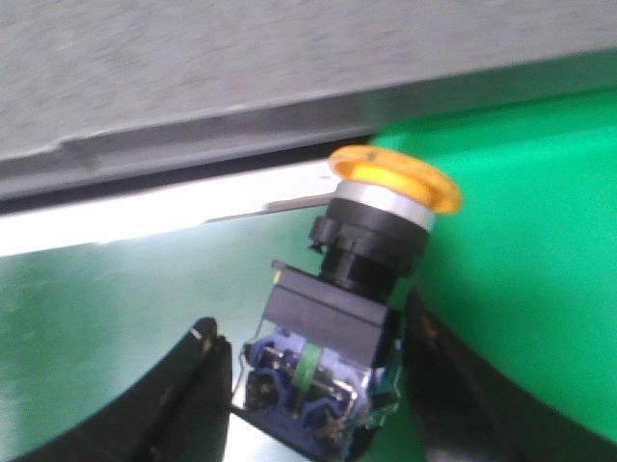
Camera-to-spot at (343,139) range in cm?
Answer:
Approximately 27.9 centimeters
Camera-to-spot at (520,126) range in cm?
Answer:
Approximately 28.6 centimeters
Camera distance of the spot at (487,363) in cm?
Answer:
Approximately 8.7 centimeters
Estimate the depth separation of the spot at (507,23) relative to the spot at (343,273). In cm, please.
Answer:
Approximately 11.1 centimeters
How far into the scene is the spot at (279,252), counting from the camera in cm?
Answer:
Approximately 23.8 centimeters
